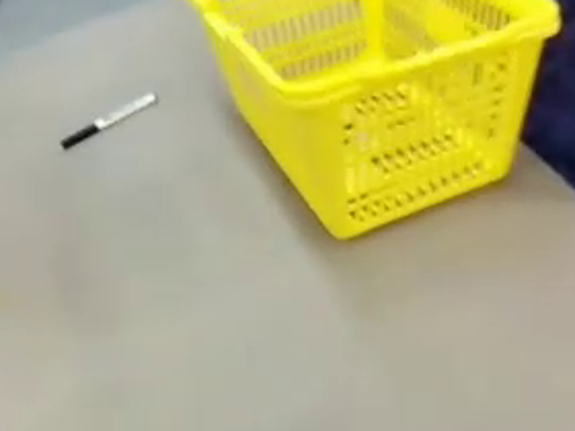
Operator: Length of the straight line joining the marker at (107, 120) and pixel (136, 276)?
Robot: Best guess: 29.9 centimetres.
Operator: Could you figure out which of the marker at (107, 120) and pixel (70, 56) is farther away?
Robot: It would be pixel (70, 56).
Operator: Compute the depth of pixel (563, 284) in camera coordinates.
Robot: Somewhere near 60.9 centimetres.
Operator: Depth to pixel (109, 115), please.
Robot: Approximately 94.5 centimetres.
Operator: Find the distance between pixel (516, 37) and the camera.
Robot: I'd estimate 56.8 centimetres.
